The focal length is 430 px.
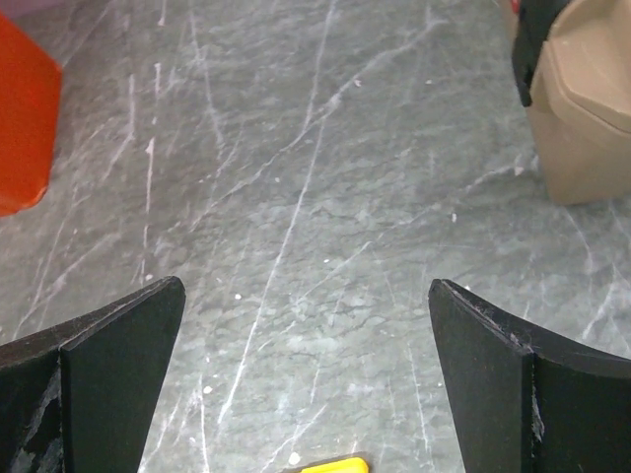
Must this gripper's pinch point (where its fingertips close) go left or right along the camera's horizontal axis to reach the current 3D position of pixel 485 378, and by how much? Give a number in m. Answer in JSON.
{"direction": "right", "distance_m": 0.043}

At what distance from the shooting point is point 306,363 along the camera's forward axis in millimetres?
402

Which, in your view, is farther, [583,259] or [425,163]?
[425,163]

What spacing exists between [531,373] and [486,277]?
1.064 feet

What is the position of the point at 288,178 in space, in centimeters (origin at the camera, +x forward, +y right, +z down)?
(46.3, -2.9, -6.2)

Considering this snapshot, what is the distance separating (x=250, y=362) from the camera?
1.367 ft

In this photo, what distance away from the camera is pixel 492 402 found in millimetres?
94

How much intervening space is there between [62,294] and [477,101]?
19.99 inches

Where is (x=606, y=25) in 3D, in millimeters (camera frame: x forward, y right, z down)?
(214, 150, -109)

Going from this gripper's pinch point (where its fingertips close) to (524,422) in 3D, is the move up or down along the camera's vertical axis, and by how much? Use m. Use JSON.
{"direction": "down", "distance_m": 0.017}

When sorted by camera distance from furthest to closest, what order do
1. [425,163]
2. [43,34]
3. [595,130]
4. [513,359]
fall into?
[43,34] → [425,163] → [595,130] → [513,359]

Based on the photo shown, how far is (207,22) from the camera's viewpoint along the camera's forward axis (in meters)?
0.562

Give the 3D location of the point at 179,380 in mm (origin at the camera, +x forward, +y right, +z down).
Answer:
(431, -136, 145)

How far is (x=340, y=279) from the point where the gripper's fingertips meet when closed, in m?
0.269

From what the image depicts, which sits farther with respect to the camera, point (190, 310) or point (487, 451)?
point (190, 310)

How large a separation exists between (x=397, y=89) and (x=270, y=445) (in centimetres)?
37.9

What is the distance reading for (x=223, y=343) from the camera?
430mm

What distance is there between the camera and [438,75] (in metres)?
0.450

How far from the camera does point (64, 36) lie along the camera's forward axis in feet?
2.072

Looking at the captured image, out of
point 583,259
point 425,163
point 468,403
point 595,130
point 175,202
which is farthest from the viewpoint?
point 175,202

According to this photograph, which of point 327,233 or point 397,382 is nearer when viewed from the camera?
point 397,382

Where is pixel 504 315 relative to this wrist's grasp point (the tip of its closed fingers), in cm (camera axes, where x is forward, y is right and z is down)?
(-4.5, 5.0, 0.2)

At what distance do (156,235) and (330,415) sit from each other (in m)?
0.274

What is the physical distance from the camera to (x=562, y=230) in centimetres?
37.4

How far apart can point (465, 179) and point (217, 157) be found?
0.902 ft

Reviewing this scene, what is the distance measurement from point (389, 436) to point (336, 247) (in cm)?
17.6

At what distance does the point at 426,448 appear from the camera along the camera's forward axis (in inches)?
13.98
